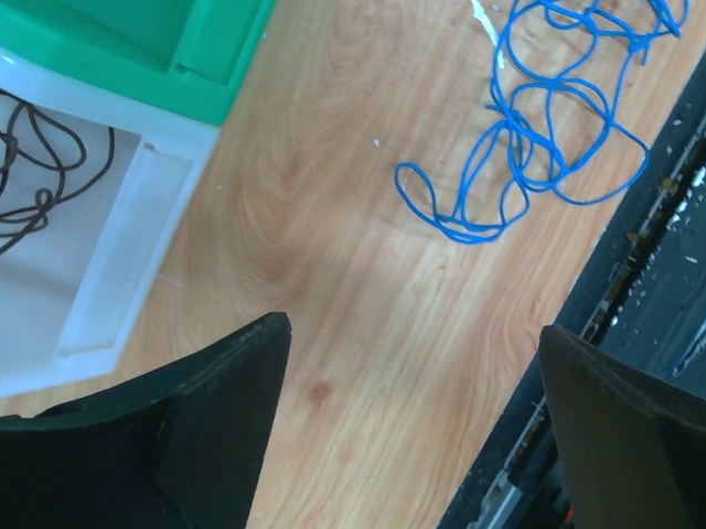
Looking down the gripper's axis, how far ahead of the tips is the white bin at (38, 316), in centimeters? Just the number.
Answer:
3.0
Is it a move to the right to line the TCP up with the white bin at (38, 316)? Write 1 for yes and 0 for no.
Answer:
0
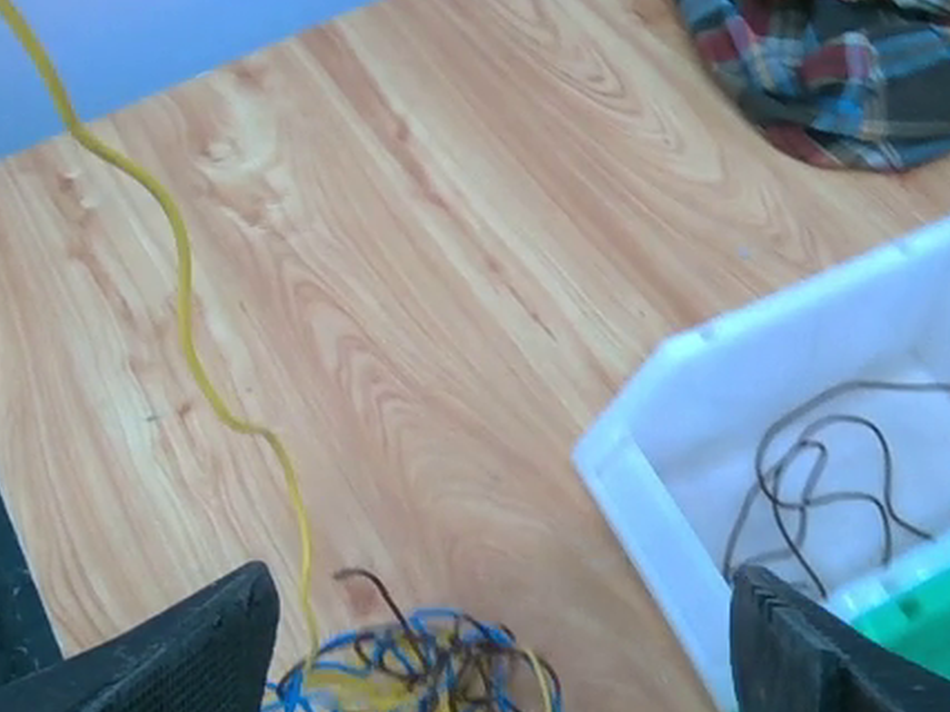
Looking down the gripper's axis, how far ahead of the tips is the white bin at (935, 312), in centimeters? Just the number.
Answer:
23.2
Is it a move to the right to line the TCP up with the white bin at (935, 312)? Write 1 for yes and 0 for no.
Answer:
1
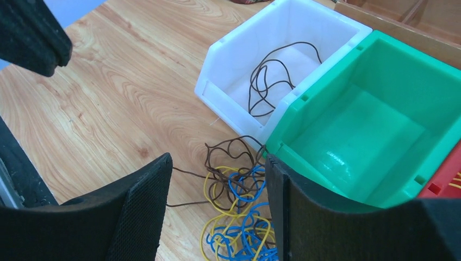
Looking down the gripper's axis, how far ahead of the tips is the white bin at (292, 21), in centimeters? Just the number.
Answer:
24.4
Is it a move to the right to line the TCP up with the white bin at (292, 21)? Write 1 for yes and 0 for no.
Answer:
1
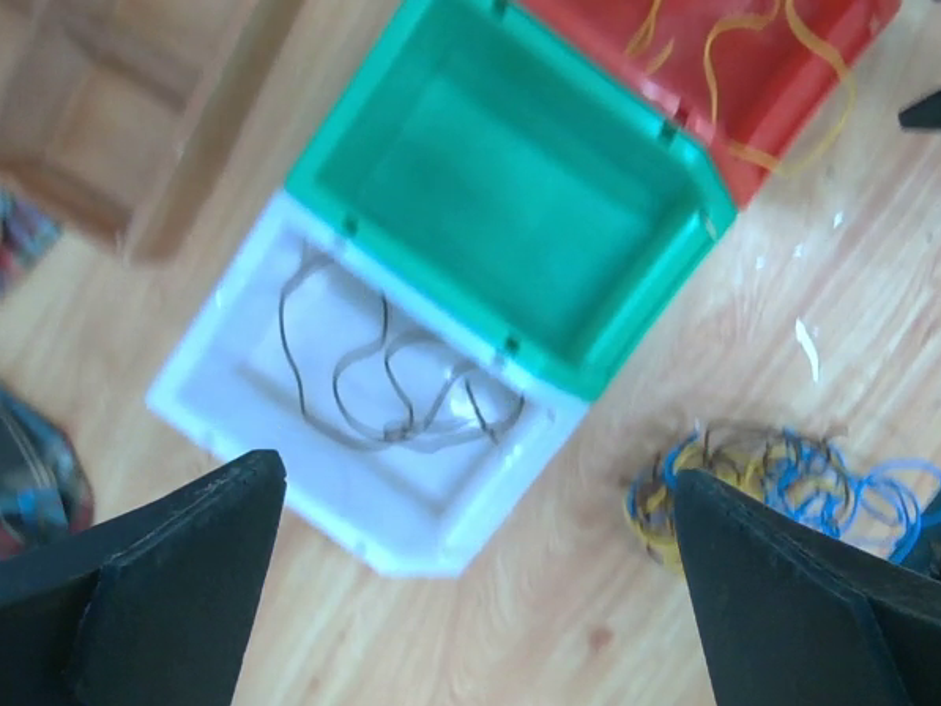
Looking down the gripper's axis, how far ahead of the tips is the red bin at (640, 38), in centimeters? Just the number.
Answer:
28.4
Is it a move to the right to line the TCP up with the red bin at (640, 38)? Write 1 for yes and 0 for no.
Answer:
1
